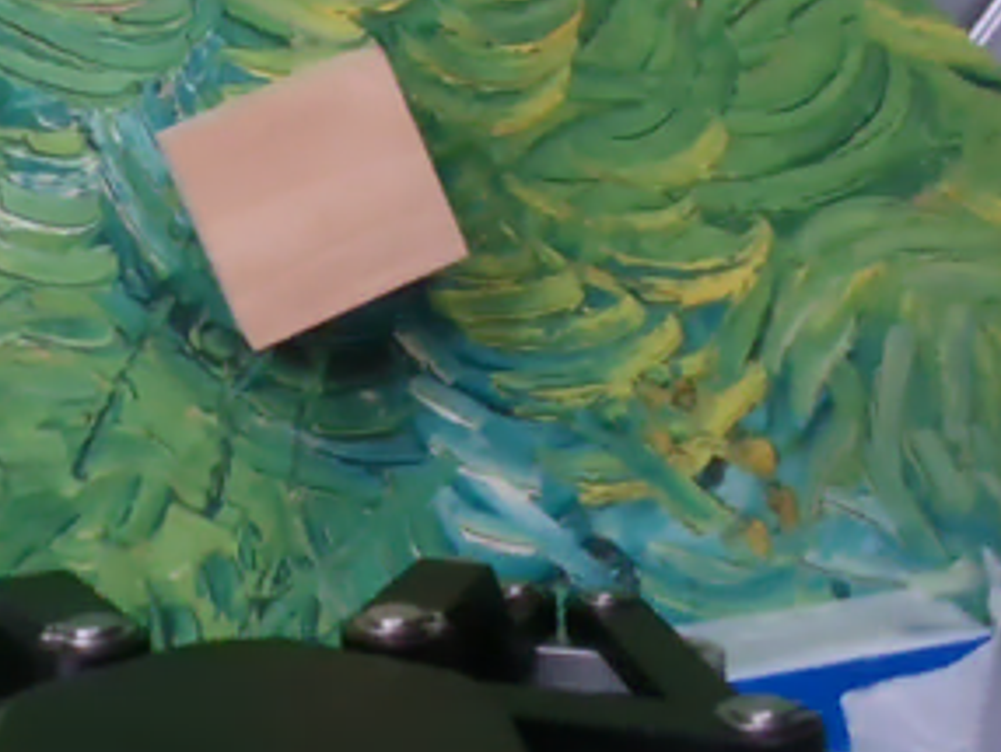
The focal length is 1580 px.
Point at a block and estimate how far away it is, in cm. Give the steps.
Location: (299, 166)
Opposite edges: (205, 243), (422, 147)
Size in the image = √((422 - 205)² + (243 - 147)²) = 237 px
True size ≈ 6.0 cm
Depth = focal length × true size / size in the image = 1580 × 6.0 / 237 = 40.0 cm
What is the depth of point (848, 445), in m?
0.468
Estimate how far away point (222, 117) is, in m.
0.395
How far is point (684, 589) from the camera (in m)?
0.462
